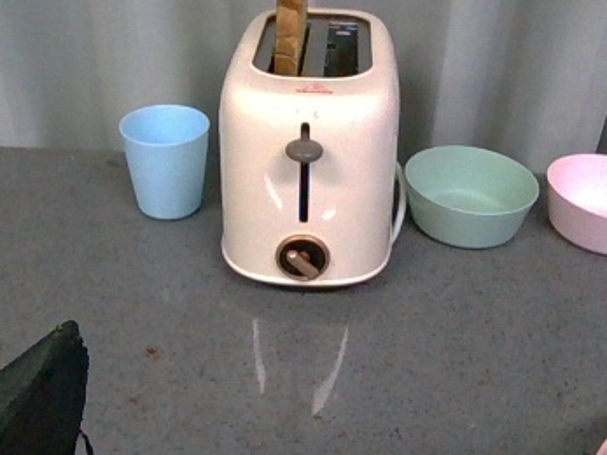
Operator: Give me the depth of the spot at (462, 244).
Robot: Roughly 62.0 cm
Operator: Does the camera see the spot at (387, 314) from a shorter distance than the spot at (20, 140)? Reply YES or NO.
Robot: YES
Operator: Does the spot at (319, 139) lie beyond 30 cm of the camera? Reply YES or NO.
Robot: YES
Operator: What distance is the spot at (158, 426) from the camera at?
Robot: Roughly 44.7 cm
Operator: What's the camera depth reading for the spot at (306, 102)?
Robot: Roughly 46.1 cm
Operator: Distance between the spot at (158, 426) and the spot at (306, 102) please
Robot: Roughly 22.9 cm
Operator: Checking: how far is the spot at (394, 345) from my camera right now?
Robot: Roughly 51.6 cm
